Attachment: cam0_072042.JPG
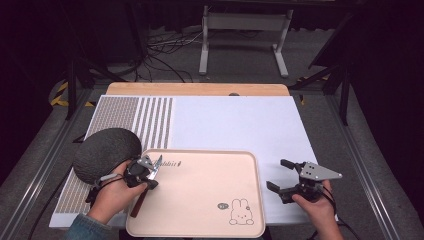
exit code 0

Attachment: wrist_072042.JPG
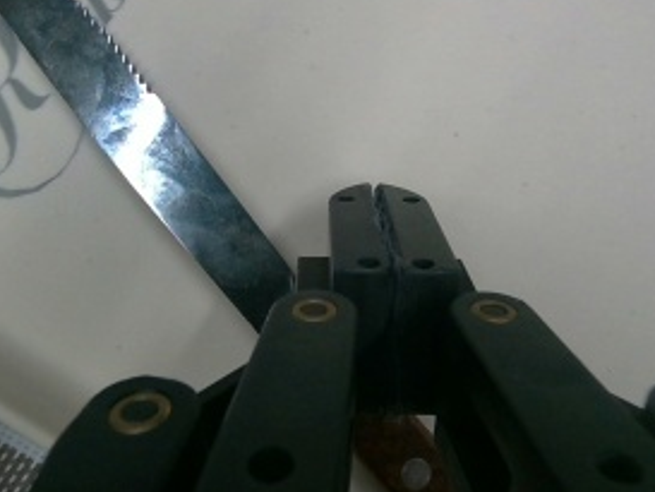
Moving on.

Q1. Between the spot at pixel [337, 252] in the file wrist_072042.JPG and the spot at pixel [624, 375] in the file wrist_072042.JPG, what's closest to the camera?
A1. Of the spot at pixel [337, 252] in the file wrist_072042.JPG and the spot at pixel [624, 375] in the file wrist_072042.JPG, the shallower in depth is the spot at pixel [337, 252] in the file wrist_072042.JPG.

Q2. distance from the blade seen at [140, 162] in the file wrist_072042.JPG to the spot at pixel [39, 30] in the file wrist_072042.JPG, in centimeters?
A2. The real-world distance between the blade seen at [140, 162] in the file wrist_072042.JPG and the spot at pixel [39, 30] in the file wrist_072042.JPG is approximately 3.4 cm.

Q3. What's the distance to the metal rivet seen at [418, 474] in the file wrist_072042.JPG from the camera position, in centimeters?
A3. In camera coordinates, the metal rivet seen at [418, 474] in the file wrist_072042.JPG has a depth of 9.2 cm.

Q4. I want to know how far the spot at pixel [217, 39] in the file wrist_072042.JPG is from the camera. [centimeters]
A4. The depth of the spot at pixel [217, 39] in the file wrist_072042.JPG is 11.1 cm.

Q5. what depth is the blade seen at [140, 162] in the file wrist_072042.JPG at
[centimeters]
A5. The camera is separated from the blade seen at [140, 162] in the file wrist_072042.JPG by 10.7 cm.

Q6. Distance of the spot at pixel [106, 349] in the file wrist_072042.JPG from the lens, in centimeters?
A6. Relative to the camera, the spot at pixel [106, 349] in the file wrist_072042.JPG sits at a depth of 10.3 cm.

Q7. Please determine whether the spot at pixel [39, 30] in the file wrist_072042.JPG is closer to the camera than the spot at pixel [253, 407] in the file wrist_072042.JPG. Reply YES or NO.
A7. NO

